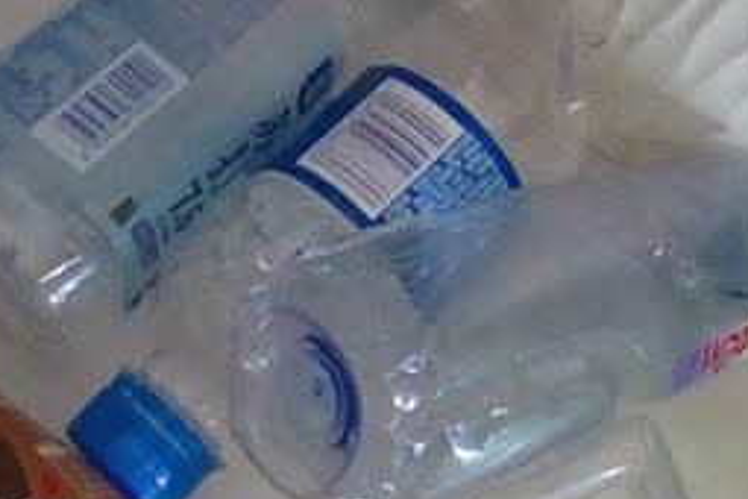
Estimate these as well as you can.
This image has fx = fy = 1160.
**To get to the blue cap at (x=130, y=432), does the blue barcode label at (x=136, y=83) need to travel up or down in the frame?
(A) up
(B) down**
(B)

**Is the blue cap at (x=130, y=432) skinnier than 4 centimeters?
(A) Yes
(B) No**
(A)

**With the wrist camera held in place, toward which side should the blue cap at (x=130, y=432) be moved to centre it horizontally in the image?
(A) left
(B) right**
(B)

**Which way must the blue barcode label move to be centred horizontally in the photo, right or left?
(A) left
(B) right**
(B)

